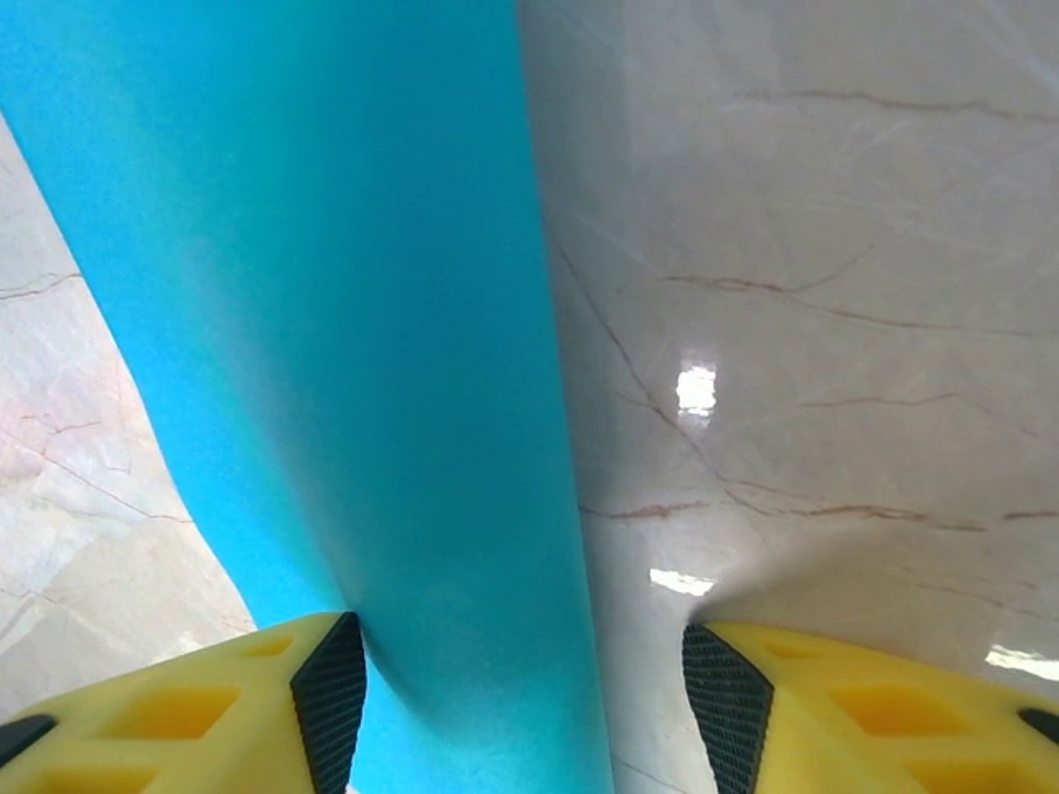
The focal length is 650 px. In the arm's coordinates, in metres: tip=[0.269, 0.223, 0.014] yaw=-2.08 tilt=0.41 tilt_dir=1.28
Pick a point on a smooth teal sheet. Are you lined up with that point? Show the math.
Smooth teal sheet: pixel (288, 189)
Going straight down, the gripper lands at: (532, 644)
Gap right in the image ≈ -0.028 m
Gap up in the image ≈ 0.061 m
Image right, in the arm's axes = (cos(yaw), sin(yaw)) = (cos(-2.08), sin(-2.08)) = (-0.487, -0.873)
Image up, in the arm's axes = (-sin(yaw), cos(yaw)) = (0.873, -0.487)
Move = gap right * image right + gap up * image up = -0.028 * (-0.487, -0.873) + 0.061 * (0.873, -0.487) = (0.067, -0.005) m
Target = tip + move = (0.269, 0.223) + (0.067, -0.005) = (0.336, 0.218) m
Distance to move = sqrt(0.067^2 + (-0.005)^2) = 0.067 m
Lined up (within 0.02 m)? 0.067 >= 0.02, so no
